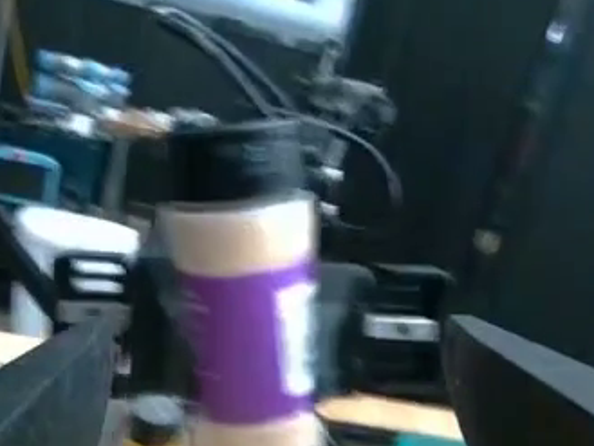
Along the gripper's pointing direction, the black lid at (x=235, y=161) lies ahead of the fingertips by 2.7 in.
